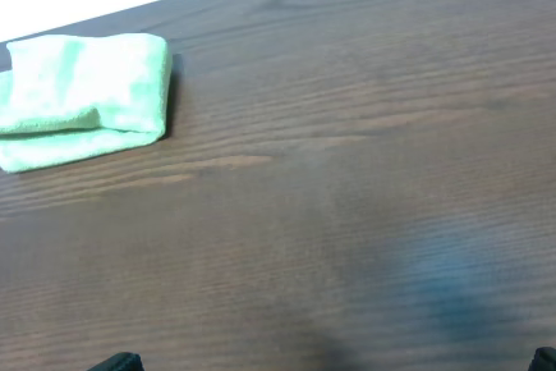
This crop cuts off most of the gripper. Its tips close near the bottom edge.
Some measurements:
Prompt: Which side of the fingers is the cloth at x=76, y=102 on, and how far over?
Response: left by 20.9 cm

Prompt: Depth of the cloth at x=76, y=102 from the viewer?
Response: 34.2 cm

